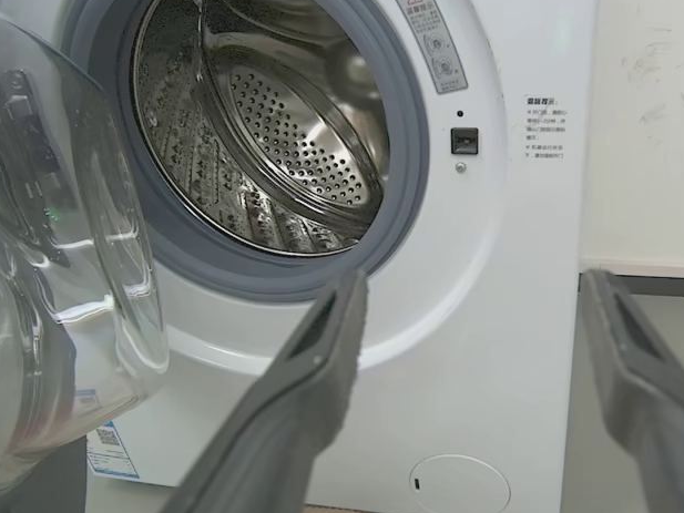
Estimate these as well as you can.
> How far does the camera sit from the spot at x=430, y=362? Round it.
53 centimetres.
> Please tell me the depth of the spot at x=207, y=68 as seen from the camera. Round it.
88 centimetres.
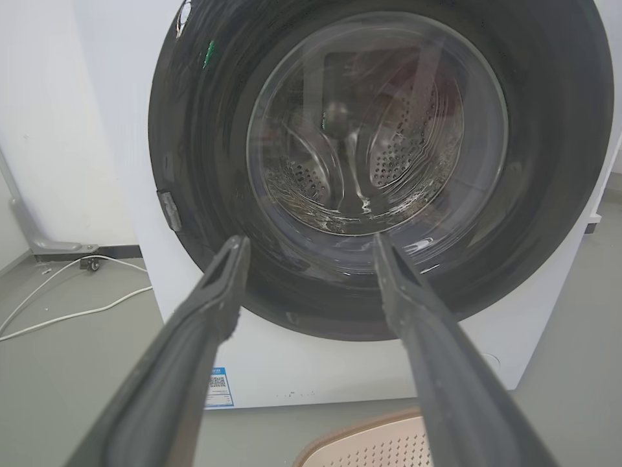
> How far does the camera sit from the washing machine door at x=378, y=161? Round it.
43 centimetres.
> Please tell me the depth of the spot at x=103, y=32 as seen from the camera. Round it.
30 centimetres.
